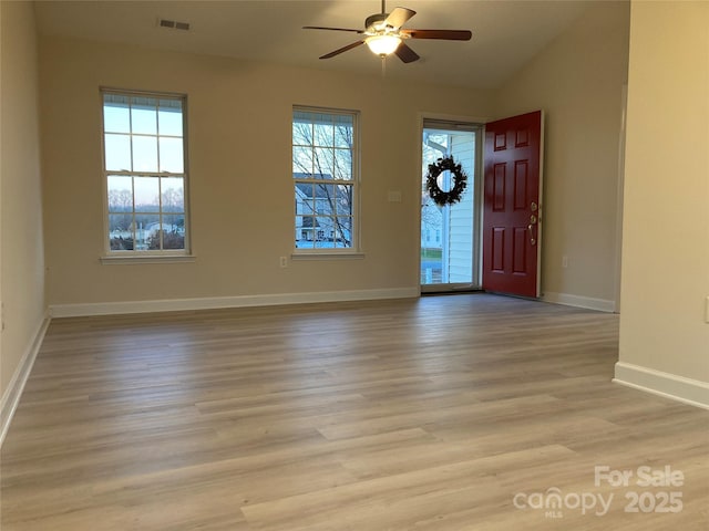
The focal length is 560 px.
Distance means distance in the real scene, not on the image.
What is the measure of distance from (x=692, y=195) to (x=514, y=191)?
392 cm

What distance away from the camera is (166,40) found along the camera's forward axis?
17.3 ft

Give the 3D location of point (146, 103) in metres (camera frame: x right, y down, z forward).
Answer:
(-2.04, -1.60, 5.48)

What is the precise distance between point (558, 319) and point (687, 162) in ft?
8.66

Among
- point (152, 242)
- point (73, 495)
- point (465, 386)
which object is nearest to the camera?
point (73, 495)

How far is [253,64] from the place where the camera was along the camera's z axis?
577 centimetres

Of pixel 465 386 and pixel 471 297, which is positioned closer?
pixel 465 386

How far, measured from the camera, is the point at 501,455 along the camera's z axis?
2027 mm

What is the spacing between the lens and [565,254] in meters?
6.05

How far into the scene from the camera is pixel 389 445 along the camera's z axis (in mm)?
2129

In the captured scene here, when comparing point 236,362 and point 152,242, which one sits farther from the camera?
point 152,242

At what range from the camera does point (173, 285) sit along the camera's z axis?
5602mm

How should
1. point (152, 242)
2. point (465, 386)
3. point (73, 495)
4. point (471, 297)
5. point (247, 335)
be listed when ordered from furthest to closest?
point (471, 297)
point (152, 242)
point (247, 335)
point (465, 386)
point (73, 495)

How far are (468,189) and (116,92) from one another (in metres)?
4.28

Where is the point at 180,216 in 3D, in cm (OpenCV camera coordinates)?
(-178, -50, 568)

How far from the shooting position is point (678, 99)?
2.66m

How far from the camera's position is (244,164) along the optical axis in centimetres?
577

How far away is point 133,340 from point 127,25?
288cm

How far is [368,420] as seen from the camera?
7.88 ft

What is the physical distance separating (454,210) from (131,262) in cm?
417

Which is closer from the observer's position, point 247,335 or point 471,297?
point 247,335

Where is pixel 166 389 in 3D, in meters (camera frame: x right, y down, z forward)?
(-0.96, 0.64, 2.86)

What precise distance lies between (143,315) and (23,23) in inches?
102
